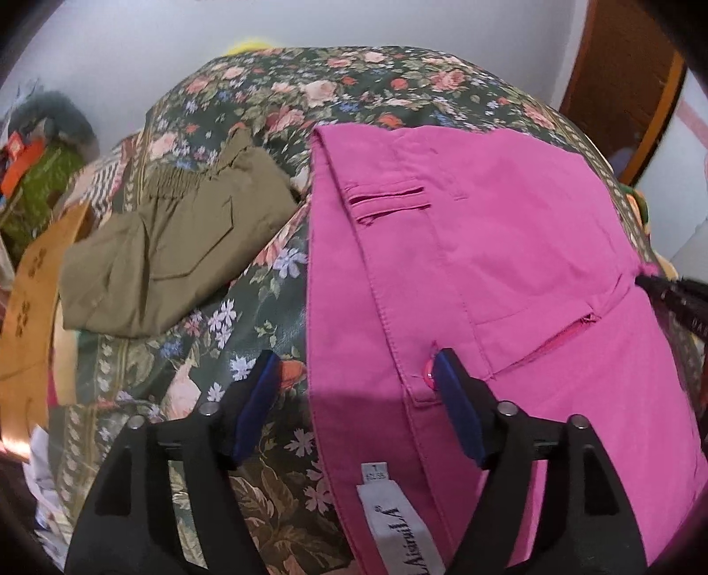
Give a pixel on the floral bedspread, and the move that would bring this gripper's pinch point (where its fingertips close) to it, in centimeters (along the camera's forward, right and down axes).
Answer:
(283, 111), offset (19.1, -10.1, -28.2)

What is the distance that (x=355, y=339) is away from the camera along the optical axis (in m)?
0.109

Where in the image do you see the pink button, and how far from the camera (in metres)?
(428, 375), 0.104 metres

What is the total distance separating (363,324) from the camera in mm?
111

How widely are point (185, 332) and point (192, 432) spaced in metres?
0.168

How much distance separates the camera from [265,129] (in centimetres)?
32.1

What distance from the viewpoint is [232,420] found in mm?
70

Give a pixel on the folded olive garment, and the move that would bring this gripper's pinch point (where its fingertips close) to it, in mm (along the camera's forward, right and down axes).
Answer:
(173, 252), offset (101, -185, -68)

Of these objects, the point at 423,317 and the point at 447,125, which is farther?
the point at 447,125

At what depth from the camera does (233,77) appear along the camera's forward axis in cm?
32.0

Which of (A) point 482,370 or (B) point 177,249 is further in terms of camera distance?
(B) point 177,249

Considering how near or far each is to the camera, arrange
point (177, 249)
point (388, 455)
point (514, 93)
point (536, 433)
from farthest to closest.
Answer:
point (514, 93) → point (177, 249) → point (388, 455) → point (536, 433)

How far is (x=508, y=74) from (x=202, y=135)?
188.0 cm

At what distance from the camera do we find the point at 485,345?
4.38 inches

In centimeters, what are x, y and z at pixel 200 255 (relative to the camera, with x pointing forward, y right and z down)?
(21.5, -13.9, -2.6)

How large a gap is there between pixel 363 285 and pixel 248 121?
34.4 centimetres

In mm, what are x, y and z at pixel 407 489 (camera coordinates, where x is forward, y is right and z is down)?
(82, 20, 79)

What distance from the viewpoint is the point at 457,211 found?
150 mm

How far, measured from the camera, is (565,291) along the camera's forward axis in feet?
0.435

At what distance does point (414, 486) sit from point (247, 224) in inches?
7.97
